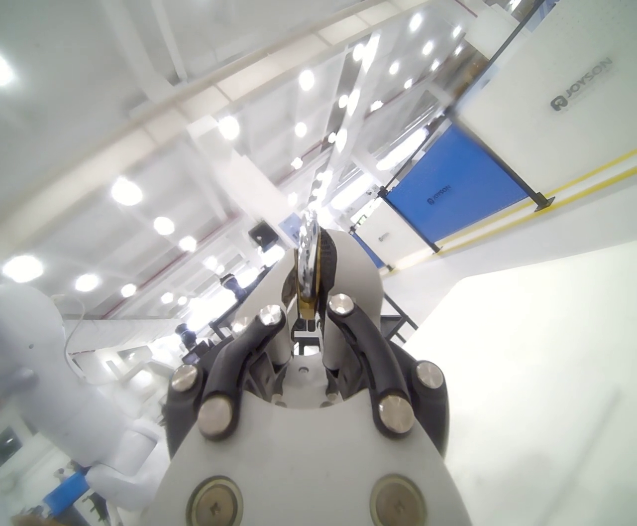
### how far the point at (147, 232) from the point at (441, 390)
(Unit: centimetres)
Straight line: 416 centimetres.

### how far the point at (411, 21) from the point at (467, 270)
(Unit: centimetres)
Straight line: 359 centimetres.

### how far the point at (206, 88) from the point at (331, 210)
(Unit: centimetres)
Straight line: 370 centimetres.

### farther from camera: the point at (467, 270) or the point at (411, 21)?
The point at (411, 21) is more distant.

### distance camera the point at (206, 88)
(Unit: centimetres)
About 223 centimetres.

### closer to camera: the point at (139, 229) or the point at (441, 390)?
The point at (441, 390) is the nearer one.

